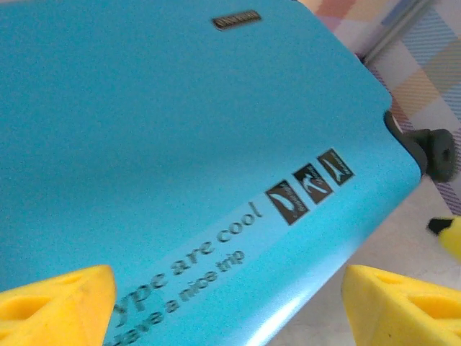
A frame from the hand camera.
Q: Lateral offset direction of the small dark label at (284, 197) relative to the TCP: left or right? Answer in JSON.
A: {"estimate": "right"}
Q: remaining TCP advance to the small dark label at (284, 197) in cm? Answer in JSON.
A: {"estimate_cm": 9.8}
